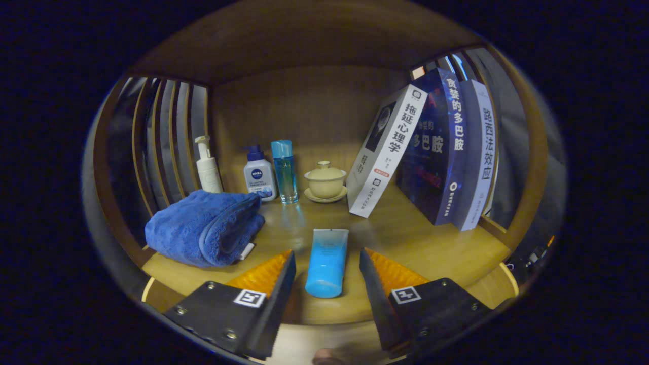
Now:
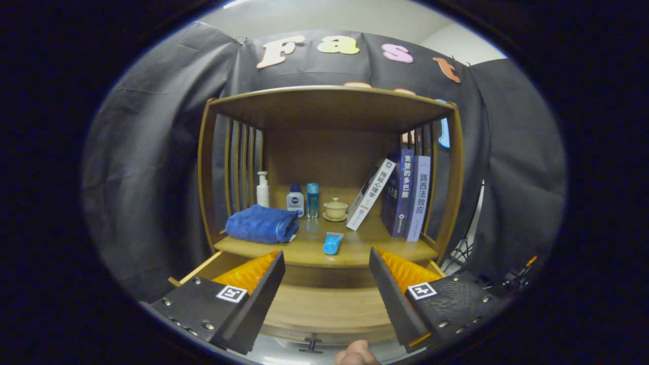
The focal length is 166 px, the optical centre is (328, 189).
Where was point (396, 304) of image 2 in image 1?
on the gripper
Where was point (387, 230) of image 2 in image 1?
[421, 213]
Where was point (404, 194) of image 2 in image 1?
[458, 144]
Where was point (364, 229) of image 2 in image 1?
[381, 215]
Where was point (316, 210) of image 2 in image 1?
[293, 185]
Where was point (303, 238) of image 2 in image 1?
[273, 246]
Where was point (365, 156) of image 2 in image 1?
[364, 96]
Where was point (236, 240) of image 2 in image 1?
[165, 260]
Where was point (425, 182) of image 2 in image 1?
[490, 123]
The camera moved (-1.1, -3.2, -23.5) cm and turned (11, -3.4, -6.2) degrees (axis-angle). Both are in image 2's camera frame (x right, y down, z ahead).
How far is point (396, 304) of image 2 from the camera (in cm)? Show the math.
Match in image 1: it moves with the camera, so can't triangulate
Estimated depth ≈ 6.5 cm
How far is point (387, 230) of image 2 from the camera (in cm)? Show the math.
Match in image 1: (421, 213)
Lens distortion: too large to triangulate
Estimated depth ≈ 46.9 cm
